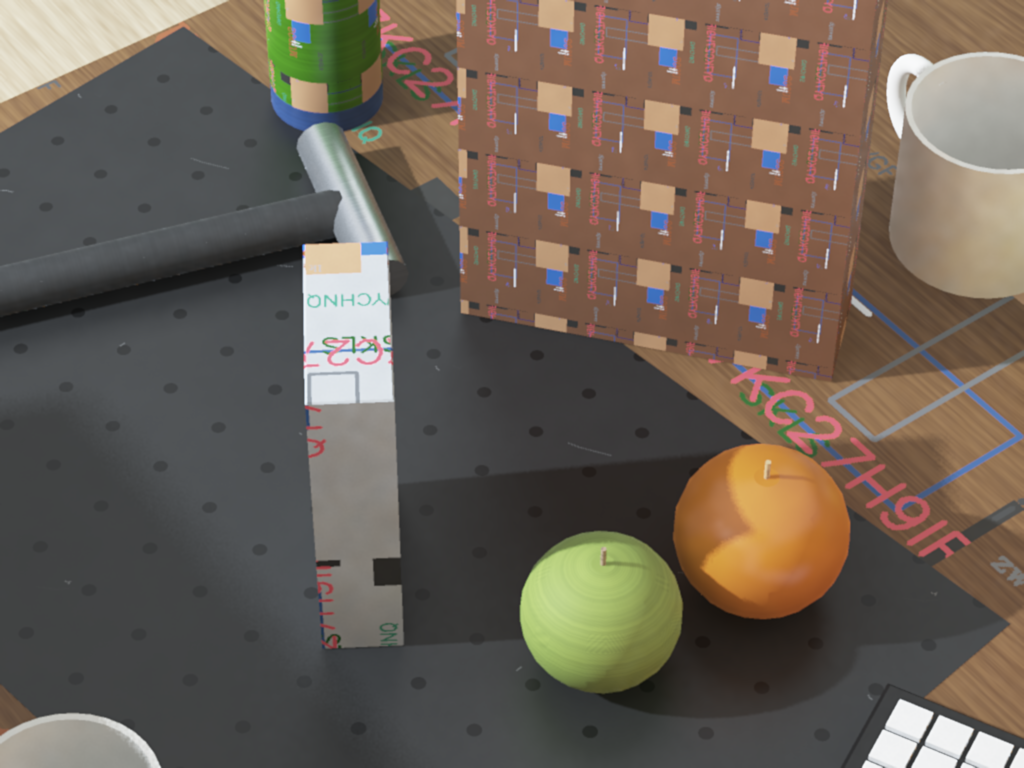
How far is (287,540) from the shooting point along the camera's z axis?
1410mm

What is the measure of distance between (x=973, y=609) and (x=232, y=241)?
0.42 metres

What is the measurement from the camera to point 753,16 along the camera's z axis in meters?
1.33

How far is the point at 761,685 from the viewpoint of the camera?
1351mm

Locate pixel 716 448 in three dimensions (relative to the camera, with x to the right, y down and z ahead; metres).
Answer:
(0.100, 0.031, 1.451)

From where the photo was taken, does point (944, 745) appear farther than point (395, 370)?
No

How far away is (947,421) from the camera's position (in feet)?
4.80

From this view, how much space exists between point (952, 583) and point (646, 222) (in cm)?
22.6

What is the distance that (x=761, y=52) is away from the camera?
4.400 ft

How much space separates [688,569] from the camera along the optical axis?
1.35 meters

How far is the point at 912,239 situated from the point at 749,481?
239 mm

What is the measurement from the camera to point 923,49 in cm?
165.7

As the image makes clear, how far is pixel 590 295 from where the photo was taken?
4.857ft

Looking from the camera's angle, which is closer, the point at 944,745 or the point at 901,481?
the point at 944,745

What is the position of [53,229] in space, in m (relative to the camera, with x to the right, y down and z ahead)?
(-0.240, -0.081, 1.556)

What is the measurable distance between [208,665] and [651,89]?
1.095 ft

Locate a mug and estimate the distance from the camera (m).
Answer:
(947, 196), 1.482 m

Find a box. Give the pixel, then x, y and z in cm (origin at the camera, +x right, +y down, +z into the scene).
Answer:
[352, 443], at (-6.8, 2.5, 126.4)

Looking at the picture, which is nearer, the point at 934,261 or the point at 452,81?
the point at 934,261
